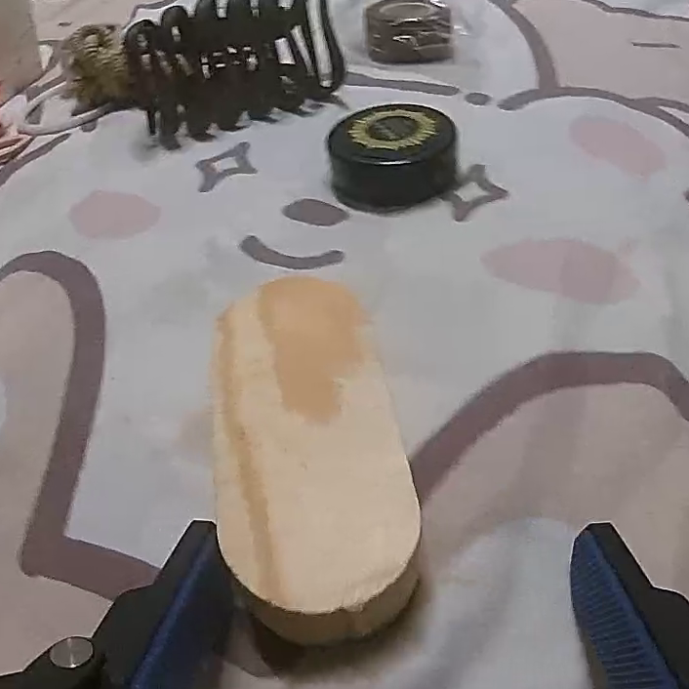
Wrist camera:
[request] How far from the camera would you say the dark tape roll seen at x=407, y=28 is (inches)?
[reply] About 11 inches.
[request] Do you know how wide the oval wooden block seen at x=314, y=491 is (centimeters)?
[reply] About 4 centimeters.
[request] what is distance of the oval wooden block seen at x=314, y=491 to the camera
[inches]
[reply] About 4 inches.
